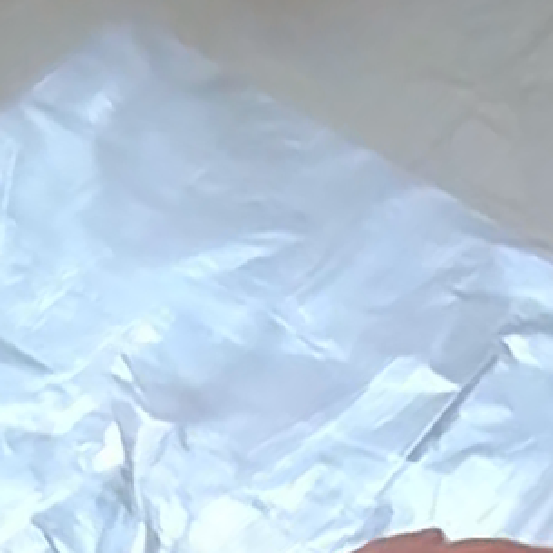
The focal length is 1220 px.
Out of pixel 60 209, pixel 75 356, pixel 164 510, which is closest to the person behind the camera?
pixel 164 510

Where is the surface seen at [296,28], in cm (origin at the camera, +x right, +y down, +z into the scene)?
(1.0, -12.7, 62.7)

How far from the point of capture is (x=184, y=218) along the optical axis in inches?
21.32

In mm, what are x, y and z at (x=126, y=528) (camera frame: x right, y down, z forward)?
(-55, 92, 440)

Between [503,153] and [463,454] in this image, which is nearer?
[463,454]

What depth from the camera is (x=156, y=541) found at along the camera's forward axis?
437 millimetres

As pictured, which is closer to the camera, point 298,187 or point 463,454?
point 463,454

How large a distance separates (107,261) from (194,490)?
121 mm

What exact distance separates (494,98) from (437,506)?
0.24m

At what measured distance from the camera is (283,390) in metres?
0.48

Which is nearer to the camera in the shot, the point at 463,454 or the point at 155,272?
the point at 463,454

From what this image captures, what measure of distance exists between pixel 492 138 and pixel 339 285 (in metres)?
0.13

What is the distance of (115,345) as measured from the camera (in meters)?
0.49

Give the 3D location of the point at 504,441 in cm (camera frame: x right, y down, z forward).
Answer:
(8.9, 6.4, 47.3)

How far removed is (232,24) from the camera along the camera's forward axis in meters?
0.63

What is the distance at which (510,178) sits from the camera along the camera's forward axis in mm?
578

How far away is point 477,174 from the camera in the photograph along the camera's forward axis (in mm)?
576

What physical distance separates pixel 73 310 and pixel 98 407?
5.5 centimetres

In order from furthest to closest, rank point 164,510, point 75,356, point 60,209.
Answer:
point 60,209, point 75,356, point 164,510

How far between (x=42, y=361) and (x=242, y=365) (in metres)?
0.08

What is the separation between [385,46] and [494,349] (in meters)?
0.19

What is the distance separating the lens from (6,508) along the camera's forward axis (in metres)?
0.44

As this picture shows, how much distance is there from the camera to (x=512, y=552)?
1.244 ft
